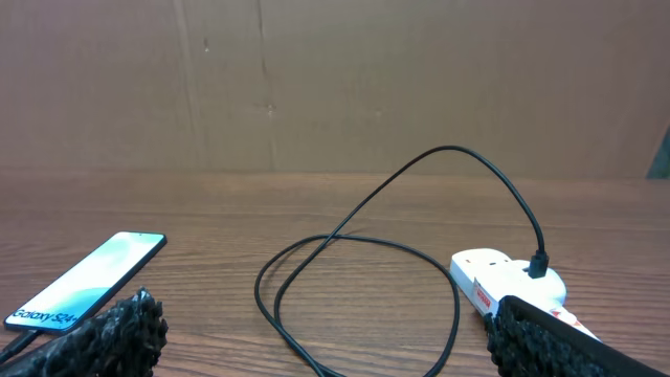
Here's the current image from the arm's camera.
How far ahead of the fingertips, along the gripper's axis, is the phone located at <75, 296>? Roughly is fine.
19 centimetres forward.
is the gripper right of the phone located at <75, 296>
Yes
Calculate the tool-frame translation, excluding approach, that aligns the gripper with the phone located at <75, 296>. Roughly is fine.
26 centimetres left, then 18 centimetres down.
